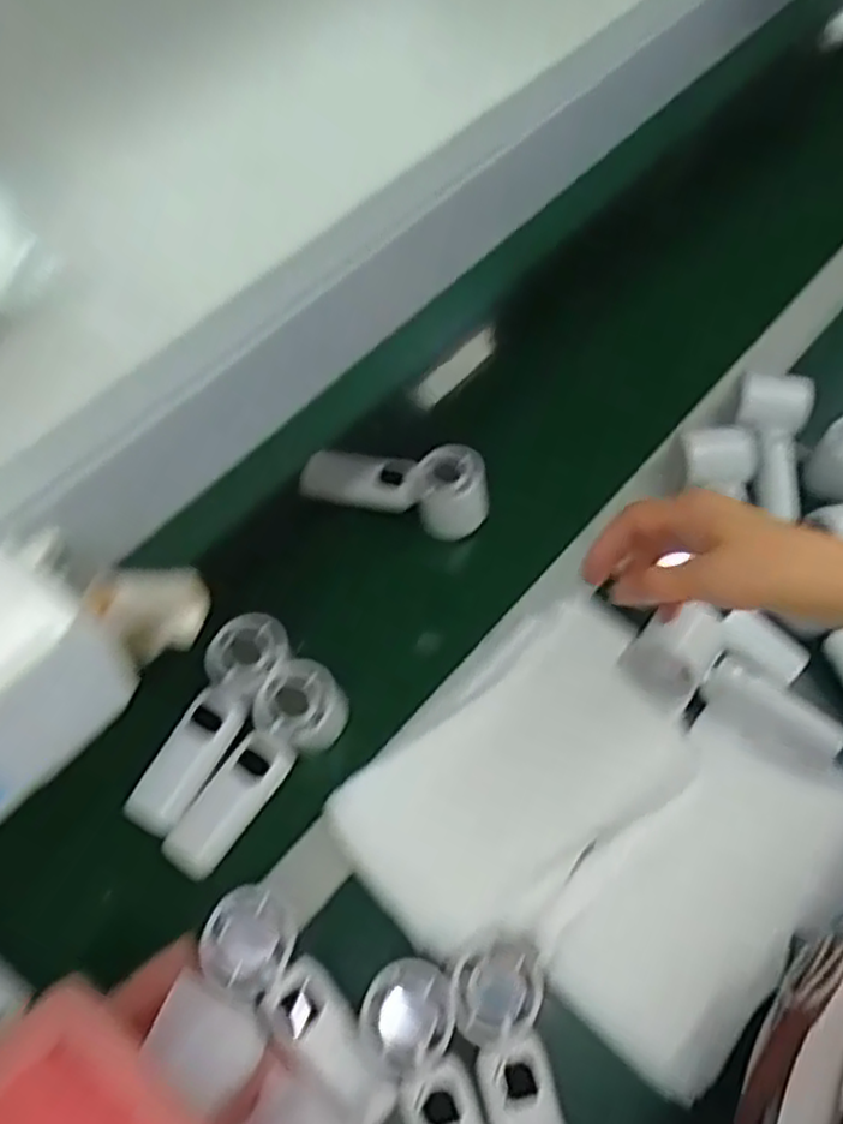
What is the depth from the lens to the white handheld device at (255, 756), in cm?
58.4
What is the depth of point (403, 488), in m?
0.673
